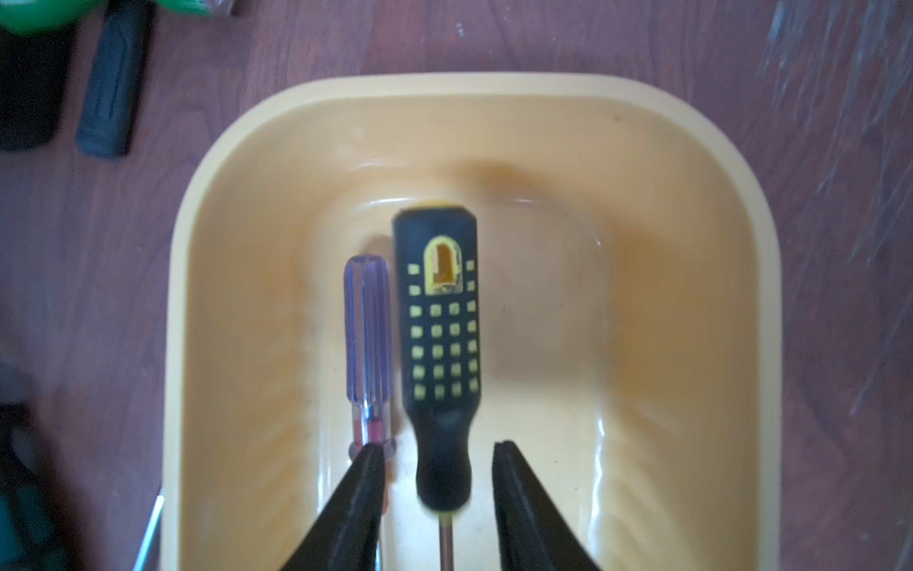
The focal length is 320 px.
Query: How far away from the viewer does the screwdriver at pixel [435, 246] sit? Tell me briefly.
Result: That's 9.1 centimetres.
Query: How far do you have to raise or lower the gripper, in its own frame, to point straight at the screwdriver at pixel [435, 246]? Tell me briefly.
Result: The gripper should go 5.5 centimetres up.
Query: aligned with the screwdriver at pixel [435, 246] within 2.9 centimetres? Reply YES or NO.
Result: NO
